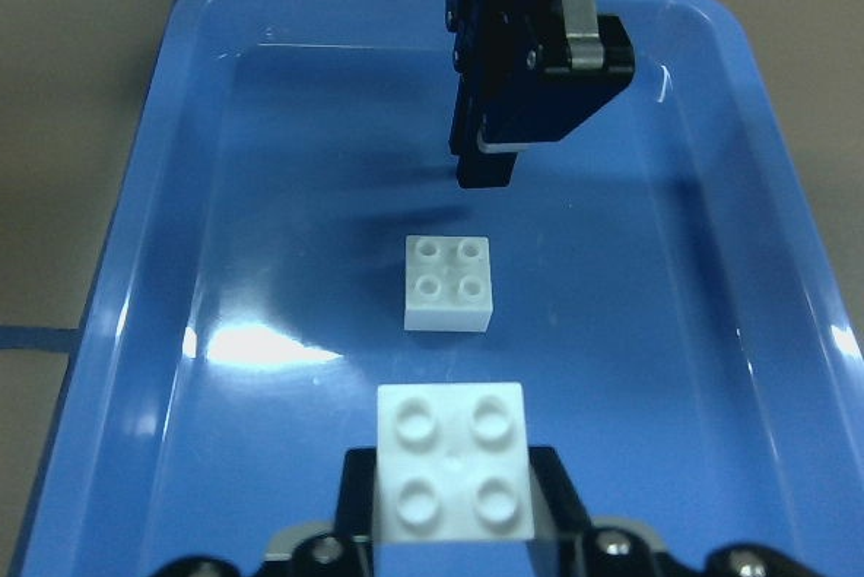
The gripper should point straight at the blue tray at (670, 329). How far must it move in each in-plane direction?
9.3 centimetres right, 1.5 centimetres up
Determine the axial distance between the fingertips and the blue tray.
10.7 centimetres
